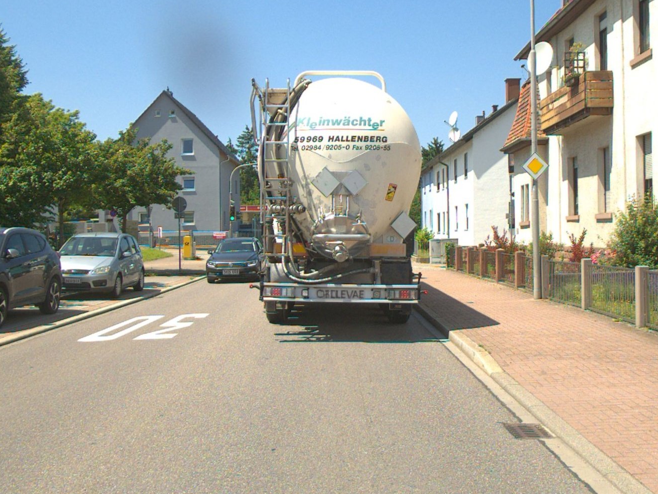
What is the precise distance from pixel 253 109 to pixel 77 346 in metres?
4.18

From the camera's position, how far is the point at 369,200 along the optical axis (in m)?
11.6

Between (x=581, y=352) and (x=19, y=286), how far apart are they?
998 cm

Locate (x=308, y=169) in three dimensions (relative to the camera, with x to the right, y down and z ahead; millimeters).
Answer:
(-295, -1055, 11621)

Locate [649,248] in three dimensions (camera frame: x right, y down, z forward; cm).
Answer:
(697, 3, 1743)

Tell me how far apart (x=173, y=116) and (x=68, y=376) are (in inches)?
2387

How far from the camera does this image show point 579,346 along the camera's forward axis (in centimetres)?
1007

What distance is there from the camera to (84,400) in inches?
305

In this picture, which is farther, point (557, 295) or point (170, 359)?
point (557, 295)

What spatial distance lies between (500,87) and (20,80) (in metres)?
29.3

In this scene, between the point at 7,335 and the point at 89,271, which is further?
the point at 89,271

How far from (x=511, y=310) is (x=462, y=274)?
1169 cm

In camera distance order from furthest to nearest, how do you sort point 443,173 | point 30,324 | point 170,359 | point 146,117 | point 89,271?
1. point 146,117
2. point 443,173
3. point 89,271
4. point 30,324
5. point 170,359

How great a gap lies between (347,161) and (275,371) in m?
3.50

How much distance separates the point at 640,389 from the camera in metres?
7.75

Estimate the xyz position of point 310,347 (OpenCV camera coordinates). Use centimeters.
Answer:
(-25, 131, 1111)

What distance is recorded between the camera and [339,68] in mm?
12243

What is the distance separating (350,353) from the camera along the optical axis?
10707mm

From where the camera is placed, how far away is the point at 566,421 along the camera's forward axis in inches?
263

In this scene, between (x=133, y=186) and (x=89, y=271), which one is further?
(x=133, y=186)

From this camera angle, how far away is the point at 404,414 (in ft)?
23.4

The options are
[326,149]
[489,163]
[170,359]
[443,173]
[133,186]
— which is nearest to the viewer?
[170,359]

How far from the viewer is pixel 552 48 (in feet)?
82.1
